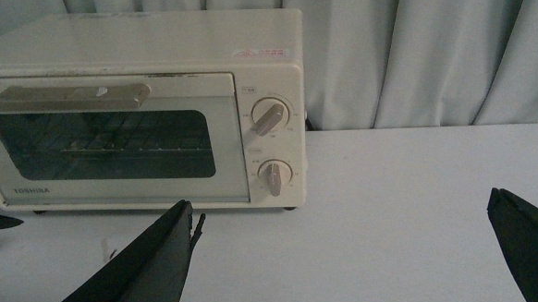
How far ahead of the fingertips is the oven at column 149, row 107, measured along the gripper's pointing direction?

approximately 23.7 cm

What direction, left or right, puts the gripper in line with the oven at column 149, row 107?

left

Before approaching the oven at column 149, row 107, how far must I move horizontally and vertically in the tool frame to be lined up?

15.1 cm left; 9.7 cm down

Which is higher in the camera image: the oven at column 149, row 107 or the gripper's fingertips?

the oven at column 149, row 107

